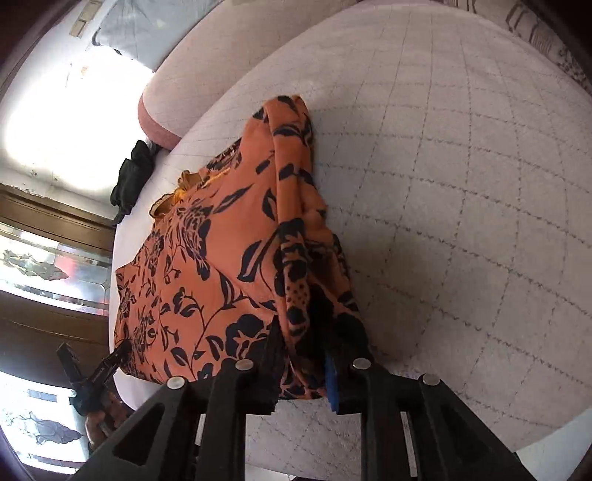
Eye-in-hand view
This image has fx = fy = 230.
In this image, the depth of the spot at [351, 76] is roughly 17.6 cm.
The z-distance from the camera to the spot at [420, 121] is 12.4 cm.
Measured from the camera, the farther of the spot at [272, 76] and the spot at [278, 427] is the spot at [272, 76].
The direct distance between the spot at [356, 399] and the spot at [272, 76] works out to 41.4 cm.
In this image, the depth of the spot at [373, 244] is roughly 13.0 cm.
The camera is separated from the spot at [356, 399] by 6.4 cm.
